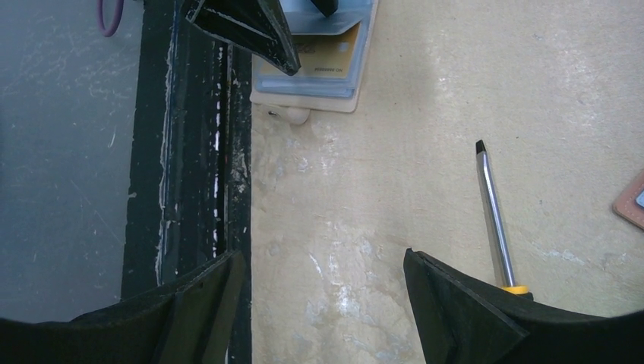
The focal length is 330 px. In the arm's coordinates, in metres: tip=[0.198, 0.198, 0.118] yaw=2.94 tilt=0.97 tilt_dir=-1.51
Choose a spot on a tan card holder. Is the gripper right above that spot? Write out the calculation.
Tan card holder: pixel (629, 210)
Where the gripper would land: (376, 236)
Gap right in the image: about 0.156 m
Gap up in the image: about 0.018 m
Image right, in the arm's axes = (cos(yaw), sin(yaw)) = (cos(2.94), sin(2.94)) = (-0.980, 0.200)
Image up, in the arm's axes = (-sin(yaw), cos(yaw)) = (-0.200, -0.980)
Move = gap right * image right + gap up * image up = 0.156 * (-0.980, 0.200) + 0.018 * (-0.200, -0.980) = (-0.156, 0.014) m
Goal = tip + move = (0.198, 0.198) + (-0.156, 0.014) = (0.042, 0.212) m
Distance to move = sqrt((-0.156)^2 + 0.014^2) = 0.157 m
Lined up (within 0.02 m)? 0.157 >= 0.02, so no
